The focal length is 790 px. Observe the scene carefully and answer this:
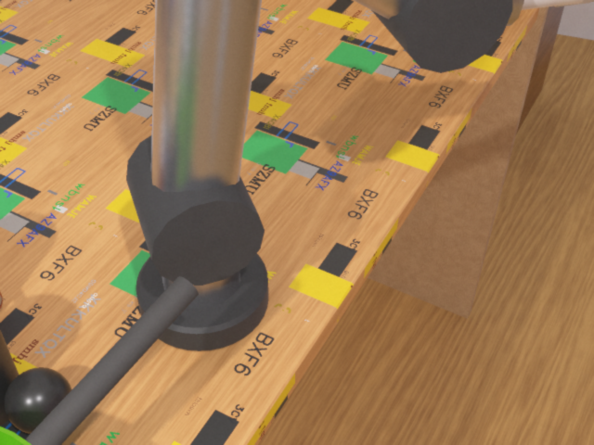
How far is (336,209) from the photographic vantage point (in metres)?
0.897

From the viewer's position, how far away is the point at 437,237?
1663 millimetres

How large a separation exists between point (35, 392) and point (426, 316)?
1236 mm

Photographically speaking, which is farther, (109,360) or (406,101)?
(406,101)

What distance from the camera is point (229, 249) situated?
2.235ft

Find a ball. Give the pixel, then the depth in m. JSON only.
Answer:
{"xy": [34, 397], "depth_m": 0.656}

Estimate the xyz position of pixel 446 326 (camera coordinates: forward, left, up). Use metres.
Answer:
(1.760, -0.336, -0.234)

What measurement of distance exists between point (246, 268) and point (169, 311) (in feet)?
0.584

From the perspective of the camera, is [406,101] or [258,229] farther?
[406,101]

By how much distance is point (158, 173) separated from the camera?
0.652 metres

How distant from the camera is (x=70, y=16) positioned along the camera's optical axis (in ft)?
3.921

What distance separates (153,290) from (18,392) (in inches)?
6.31

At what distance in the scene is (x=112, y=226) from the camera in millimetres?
875

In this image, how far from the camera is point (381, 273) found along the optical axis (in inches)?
71.92

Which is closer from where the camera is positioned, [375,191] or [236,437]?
[236,437]

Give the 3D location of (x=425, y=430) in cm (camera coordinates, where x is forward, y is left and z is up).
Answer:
(157.4, -25.7, -41.7)

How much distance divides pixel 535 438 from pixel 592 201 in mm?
752

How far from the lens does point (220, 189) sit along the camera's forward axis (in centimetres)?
65.1
